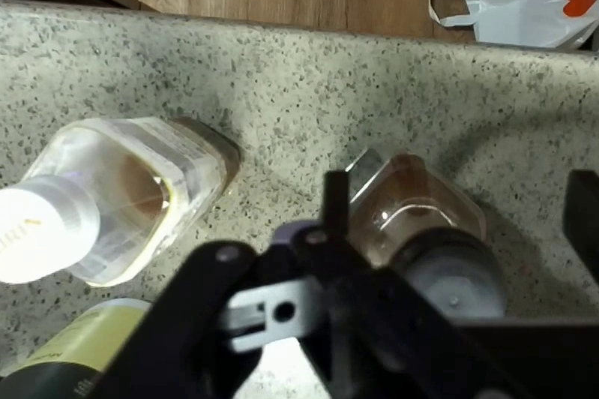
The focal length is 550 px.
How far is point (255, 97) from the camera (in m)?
0.381
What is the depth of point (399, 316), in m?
0.090
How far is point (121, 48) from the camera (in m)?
0.373
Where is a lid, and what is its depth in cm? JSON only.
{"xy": [31, 232], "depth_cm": 16.6}
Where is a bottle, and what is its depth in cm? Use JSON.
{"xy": [127, 176], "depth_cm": 21.0}
